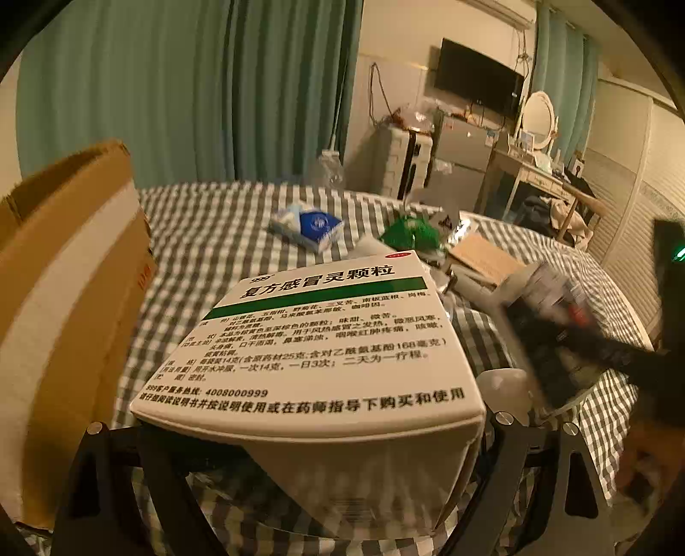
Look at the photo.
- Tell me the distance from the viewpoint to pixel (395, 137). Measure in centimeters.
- It's roughly 129.9 cm from the lens.
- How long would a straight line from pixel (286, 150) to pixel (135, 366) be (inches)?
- It's about 76.2 in.
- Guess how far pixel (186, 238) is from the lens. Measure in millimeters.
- Around 258 mm.
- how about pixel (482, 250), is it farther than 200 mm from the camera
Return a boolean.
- True
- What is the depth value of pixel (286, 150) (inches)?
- It's 68.2 in away.
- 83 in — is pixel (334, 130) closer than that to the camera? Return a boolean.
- True
